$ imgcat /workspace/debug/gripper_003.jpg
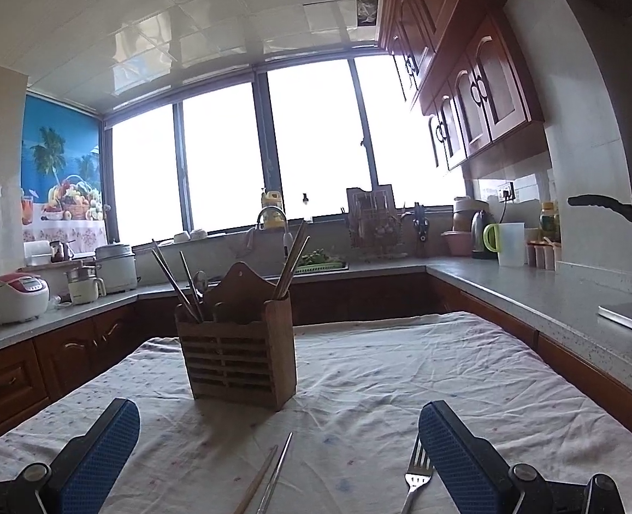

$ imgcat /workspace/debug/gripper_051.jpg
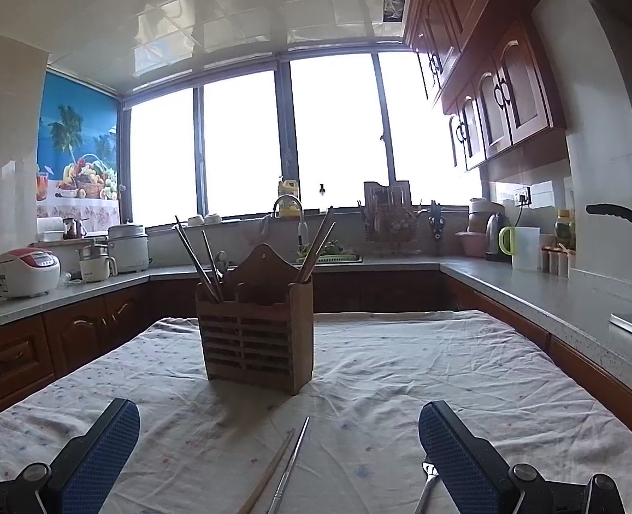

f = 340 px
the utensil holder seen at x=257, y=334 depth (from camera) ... 1.3 feet
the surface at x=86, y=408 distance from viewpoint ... 1.1 feet
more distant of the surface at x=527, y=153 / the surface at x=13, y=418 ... the surface at x=527, y=153
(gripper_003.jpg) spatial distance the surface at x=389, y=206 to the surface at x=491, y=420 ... 5.3 feet
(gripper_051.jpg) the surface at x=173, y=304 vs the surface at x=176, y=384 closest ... the surface at x=176, y=384
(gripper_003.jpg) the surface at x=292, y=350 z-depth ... 1.4 feet
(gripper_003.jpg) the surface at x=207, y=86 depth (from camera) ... 7.2 feet
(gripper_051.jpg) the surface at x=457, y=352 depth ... 1.6 feet
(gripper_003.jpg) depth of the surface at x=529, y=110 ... 2.6 feet
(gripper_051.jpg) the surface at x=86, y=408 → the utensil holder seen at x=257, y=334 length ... 0.8 feet
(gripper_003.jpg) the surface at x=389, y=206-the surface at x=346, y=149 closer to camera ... the surface at x=389, y=206
